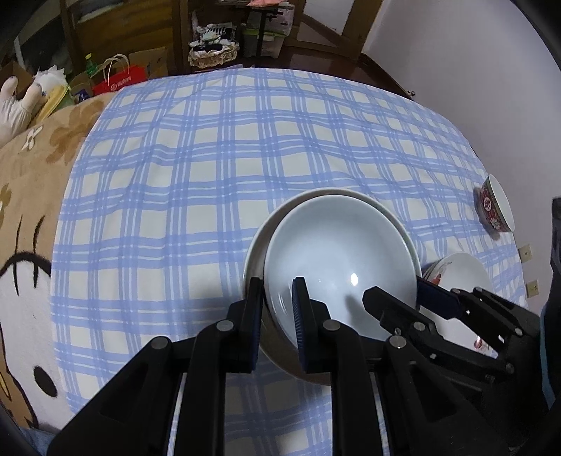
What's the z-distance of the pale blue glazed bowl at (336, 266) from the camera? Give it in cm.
Around 15.5 cm.
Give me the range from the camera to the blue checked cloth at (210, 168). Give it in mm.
Around 216 mm.
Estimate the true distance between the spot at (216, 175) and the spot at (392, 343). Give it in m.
Around 0.208 m.
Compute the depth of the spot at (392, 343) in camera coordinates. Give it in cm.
Around 6.3 cm.
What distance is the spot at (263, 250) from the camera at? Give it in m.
Around 0.126 m.
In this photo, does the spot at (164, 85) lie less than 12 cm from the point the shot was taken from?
No.
